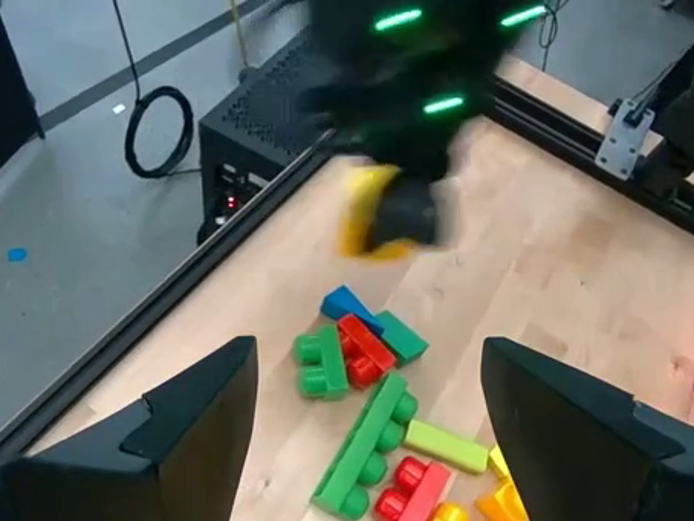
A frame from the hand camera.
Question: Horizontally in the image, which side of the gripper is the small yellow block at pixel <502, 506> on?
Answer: right

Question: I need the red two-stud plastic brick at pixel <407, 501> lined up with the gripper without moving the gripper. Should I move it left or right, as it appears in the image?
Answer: left

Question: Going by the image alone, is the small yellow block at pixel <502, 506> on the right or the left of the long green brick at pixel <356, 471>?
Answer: right

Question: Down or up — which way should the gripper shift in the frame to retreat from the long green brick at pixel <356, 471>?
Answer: up

